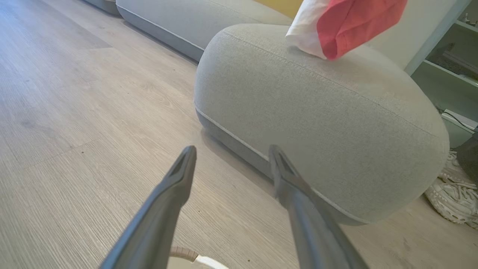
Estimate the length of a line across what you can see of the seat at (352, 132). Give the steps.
Physical span ≈ 56.8 cm
Opposite edges: (210, 42), (431, 183)
Span in pixels = √((431 - 210)² + (183 - 42)²) = 262 px
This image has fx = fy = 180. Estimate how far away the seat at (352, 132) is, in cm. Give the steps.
Distance from the camera = focal length × physical span / span in pixels = 180 × 56.8 / 262 = 39.0 cm
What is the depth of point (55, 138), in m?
0.47
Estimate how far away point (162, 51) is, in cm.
108.7
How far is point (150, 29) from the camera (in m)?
1.16
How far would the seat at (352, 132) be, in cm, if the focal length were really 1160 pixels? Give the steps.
Distance from the camera = focal length × physical span / span in pixels = 1160 × 56.8 / 262 = 251.5 cm
